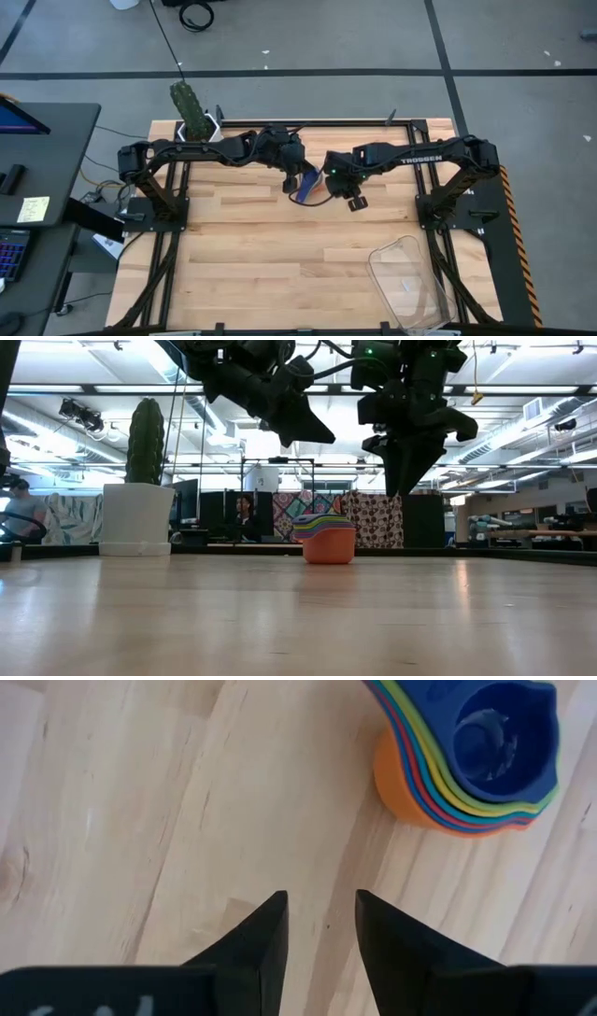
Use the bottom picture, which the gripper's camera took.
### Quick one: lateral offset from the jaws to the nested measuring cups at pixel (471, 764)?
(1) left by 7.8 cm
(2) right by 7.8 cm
2

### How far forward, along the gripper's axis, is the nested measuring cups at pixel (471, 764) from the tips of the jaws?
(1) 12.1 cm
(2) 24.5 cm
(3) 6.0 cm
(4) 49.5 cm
3

